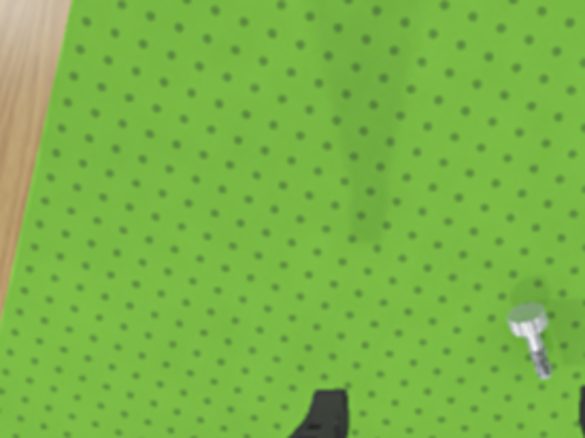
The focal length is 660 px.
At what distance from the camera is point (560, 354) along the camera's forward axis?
8.31 inches

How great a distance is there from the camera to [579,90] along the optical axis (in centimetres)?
17.8

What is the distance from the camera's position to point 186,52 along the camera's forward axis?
20.2 cm

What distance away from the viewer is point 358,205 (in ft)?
0.682

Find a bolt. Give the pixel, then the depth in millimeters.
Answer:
(530, 326), 197 millimeters

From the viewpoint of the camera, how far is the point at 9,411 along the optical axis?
26.9 centimetres
